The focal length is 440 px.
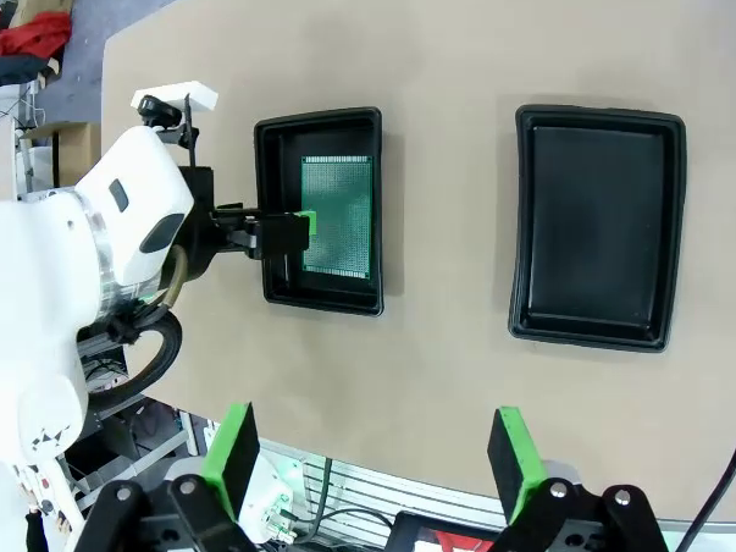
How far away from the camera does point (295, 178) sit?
0.44m

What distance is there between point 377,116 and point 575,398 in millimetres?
313

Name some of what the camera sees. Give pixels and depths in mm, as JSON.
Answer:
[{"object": "flat green BCB", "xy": [339, 214], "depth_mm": 432}]

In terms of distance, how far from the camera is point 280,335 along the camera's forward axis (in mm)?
497

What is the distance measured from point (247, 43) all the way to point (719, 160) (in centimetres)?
48.9

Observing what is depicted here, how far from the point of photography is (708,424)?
1.019ft

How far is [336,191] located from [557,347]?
0.848ft

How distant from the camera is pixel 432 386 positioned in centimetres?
42.7

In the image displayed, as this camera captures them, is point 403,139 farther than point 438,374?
No

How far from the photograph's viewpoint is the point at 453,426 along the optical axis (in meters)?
0.43

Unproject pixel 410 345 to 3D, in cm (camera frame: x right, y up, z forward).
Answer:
(4.3, -6.8, 42.9)

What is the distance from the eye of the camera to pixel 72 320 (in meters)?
0.21

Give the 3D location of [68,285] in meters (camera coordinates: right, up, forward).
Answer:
(-0.167, -0.003, 0.204)

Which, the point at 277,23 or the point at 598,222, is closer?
the point at 598,222

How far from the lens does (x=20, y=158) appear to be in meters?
1.55

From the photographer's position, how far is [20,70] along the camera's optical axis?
170.3 centimetres

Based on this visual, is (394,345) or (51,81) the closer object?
(394,345)

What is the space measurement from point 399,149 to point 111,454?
265.7 cm
